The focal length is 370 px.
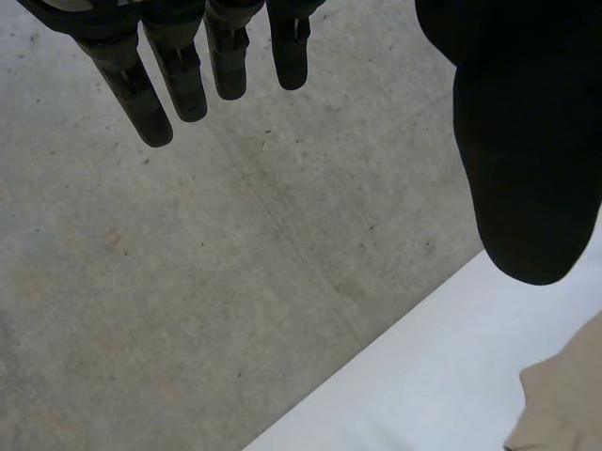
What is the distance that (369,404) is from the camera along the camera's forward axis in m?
0.473

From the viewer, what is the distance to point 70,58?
24.84 inches

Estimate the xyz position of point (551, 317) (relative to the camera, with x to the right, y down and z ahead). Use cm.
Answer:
(27.0, 9.6, 39.6)

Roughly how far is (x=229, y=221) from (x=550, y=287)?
1.582 feet

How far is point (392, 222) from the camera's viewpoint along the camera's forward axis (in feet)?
2.317

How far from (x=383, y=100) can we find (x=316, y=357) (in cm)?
51.1

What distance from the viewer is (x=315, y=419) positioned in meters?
0.532

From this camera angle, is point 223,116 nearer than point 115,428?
No

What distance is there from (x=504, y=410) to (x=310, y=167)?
48.6 cm

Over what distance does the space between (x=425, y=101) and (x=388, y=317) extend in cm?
44.3

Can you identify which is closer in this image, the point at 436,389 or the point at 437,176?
the point at 436,389

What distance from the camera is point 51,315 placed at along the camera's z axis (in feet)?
1.885

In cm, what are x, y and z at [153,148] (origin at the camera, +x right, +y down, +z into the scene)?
(-25.7, -13.9, 63.9)

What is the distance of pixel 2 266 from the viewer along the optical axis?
0.570 metres

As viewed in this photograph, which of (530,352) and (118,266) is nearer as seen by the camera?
(530,352)

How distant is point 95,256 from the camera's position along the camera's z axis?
0.598m

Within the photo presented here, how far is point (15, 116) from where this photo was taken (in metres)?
0.602
